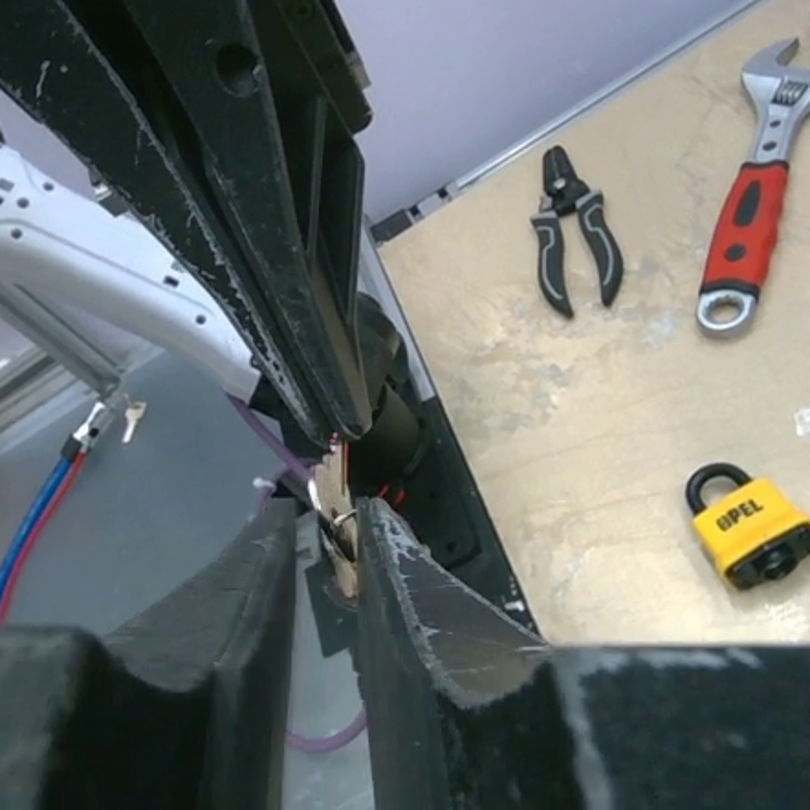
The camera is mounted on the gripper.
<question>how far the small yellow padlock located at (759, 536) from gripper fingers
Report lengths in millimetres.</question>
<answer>309 mm.</answer>
